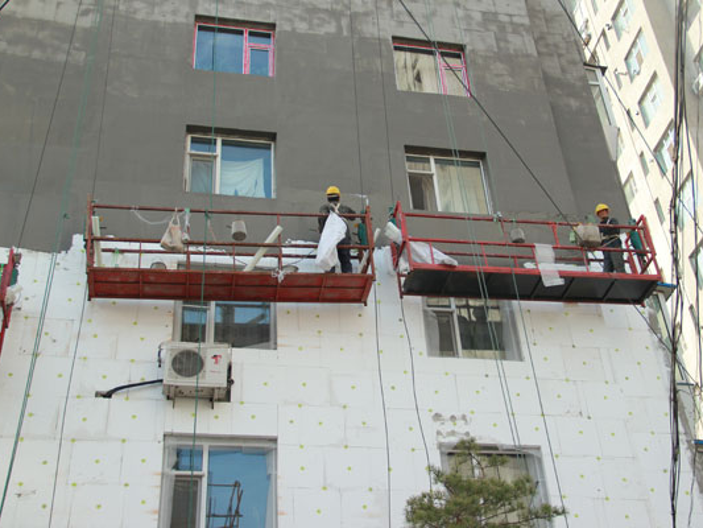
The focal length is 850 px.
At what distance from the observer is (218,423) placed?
39.0 ft

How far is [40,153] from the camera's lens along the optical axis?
14323mm

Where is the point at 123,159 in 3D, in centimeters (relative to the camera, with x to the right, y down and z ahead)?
(-392, -180, 1460)

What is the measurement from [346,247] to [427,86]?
5.87m

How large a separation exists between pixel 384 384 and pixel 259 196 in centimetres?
428

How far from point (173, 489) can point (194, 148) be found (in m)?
6.56

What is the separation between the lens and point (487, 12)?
62.0 feet

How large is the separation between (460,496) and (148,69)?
1046cm

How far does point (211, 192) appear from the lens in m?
14.8

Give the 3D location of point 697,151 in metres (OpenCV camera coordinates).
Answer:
(15.14, -4.94, 36.77)

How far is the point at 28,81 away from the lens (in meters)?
15.2

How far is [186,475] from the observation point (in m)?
11.4

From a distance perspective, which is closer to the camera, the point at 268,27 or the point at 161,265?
the point at 161,265

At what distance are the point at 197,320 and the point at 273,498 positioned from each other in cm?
322

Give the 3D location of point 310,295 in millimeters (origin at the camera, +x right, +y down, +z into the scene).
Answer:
(-640, 485, 13240)

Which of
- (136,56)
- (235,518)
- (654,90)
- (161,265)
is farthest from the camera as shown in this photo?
(654,90)

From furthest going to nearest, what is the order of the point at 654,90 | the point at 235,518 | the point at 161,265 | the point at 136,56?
the point at 654,90
the point at 136,56
the point at 161,265
the point at 235,518

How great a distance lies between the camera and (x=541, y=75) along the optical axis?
1809cm

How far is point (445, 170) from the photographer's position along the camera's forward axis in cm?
1625

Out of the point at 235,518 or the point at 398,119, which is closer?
the point at 235,518

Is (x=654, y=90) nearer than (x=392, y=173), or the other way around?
(x=392, y=173)

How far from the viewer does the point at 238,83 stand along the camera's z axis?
53.0 ft

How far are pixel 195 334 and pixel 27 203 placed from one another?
11.6 feet
